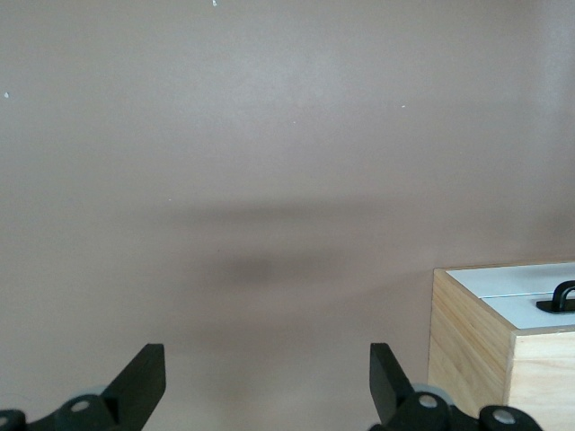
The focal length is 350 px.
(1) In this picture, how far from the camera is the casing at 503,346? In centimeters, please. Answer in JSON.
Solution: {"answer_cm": 40}
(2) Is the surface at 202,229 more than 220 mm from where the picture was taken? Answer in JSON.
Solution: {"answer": true}
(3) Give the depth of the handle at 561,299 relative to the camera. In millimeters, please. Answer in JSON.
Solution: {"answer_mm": 428}
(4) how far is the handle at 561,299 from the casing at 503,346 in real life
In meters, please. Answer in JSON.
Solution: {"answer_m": 0.10}
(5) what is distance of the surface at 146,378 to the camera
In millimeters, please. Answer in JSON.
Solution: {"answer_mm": 132}
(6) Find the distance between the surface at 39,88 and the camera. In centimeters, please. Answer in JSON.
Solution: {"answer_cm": 47}
